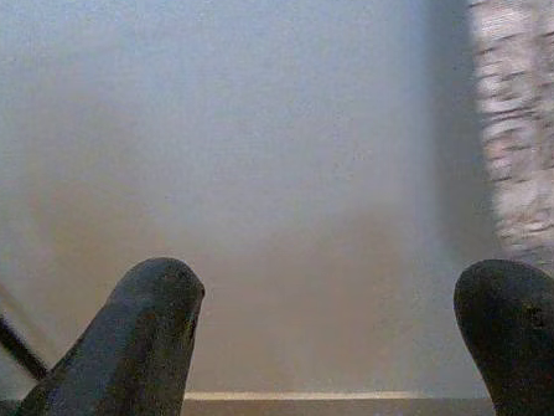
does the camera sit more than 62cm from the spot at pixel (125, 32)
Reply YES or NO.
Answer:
NO
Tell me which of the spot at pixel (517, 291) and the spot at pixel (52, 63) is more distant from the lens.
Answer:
The spot at pixel (52, 63)
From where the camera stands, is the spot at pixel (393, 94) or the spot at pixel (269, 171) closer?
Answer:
The spot at pixel (393, 94)
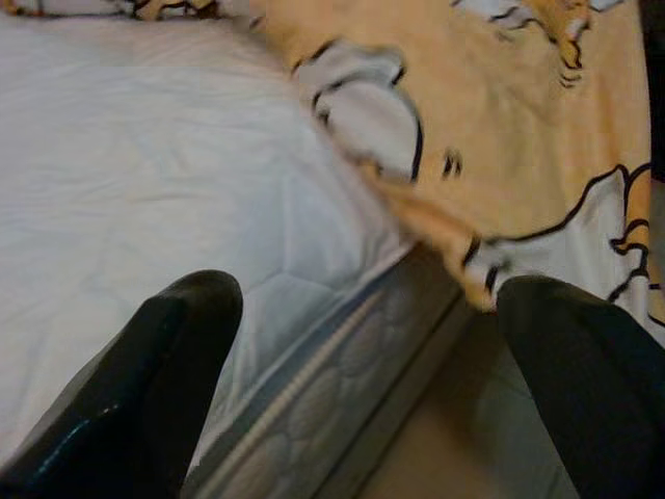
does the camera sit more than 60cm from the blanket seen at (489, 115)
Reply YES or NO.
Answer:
NO
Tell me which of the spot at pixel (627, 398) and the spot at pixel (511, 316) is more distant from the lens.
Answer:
The spot at pixel (511, 316)
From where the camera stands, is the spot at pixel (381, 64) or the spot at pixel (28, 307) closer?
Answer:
The spot at pixel (28, 307)
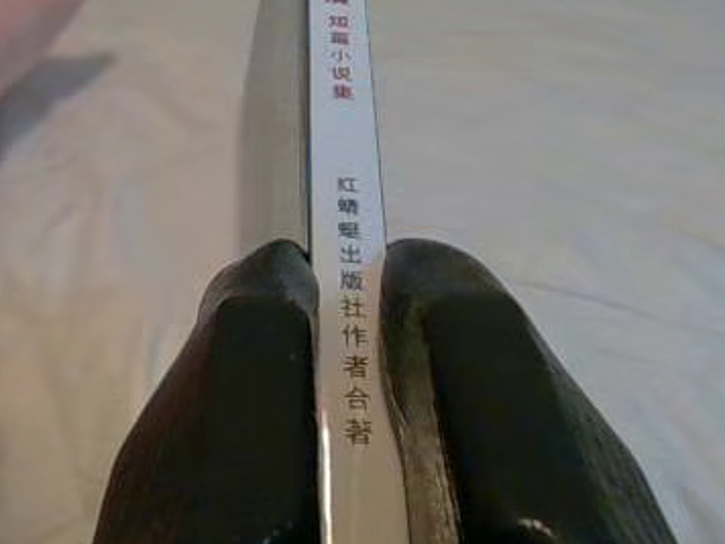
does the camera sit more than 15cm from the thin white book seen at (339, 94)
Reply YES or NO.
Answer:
NO
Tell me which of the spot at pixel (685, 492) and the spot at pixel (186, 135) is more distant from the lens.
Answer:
The spot at pixel (186, 135)
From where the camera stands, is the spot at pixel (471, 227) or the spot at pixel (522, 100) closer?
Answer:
The spot at pixel (471, 227)
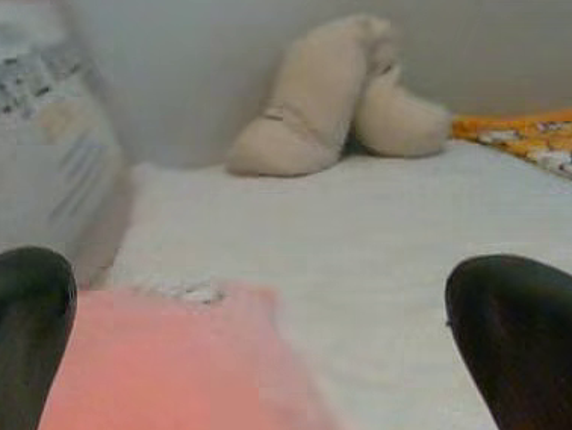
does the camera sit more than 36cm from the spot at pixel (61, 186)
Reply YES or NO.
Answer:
YES
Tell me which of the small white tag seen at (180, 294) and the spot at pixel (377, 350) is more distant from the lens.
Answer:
The spot at pixel (377, 350)
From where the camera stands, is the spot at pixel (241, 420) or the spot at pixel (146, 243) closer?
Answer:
The spot at pixel (241, 420)
